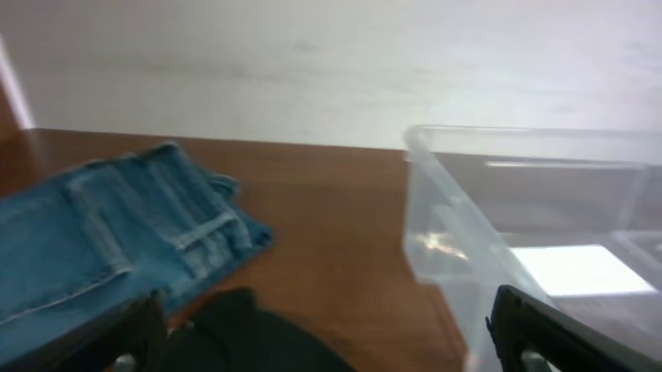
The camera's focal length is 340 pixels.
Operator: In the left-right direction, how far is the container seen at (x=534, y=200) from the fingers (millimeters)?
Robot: Probably 237 mm to the right.
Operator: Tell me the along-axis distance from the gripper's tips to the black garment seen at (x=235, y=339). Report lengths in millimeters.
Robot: 114 mm ahead.
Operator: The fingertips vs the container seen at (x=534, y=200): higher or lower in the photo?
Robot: In the photo, the fingertips appear lower than the container seen at (x=534, y=200).
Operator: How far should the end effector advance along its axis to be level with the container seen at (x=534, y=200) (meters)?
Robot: Close to 0.274 m.
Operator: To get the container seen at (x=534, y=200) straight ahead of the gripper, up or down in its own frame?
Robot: Move down.
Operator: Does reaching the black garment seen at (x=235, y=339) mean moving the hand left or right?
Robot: left
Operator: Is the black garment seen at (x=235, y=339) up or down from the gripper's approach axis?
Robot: Move the gripper down.
